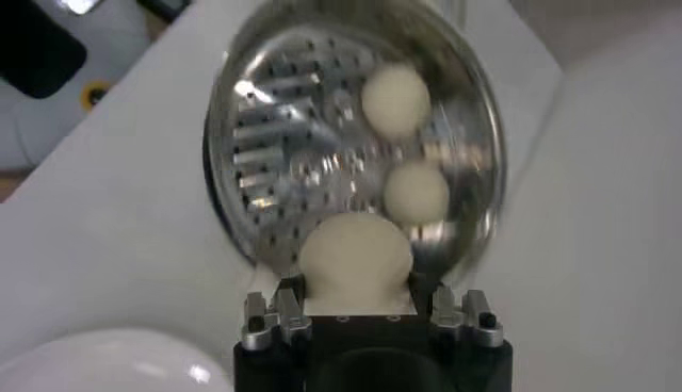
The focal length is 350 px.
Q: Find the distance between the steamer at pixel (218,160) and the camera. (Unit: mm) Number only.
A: 305
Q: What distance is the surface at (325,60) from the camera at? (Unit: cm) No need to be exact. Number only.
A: 37
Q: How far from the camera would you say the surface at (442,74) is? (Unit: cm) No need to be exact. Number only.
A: 40
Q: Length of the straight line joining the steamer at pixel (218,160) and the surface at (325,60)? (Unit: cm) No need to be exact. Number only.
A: 16
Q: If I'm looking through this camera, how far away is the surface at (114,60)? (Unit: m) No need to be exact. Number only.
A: 0.83
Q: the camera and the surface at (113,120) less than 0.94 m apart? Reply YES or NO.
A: YES
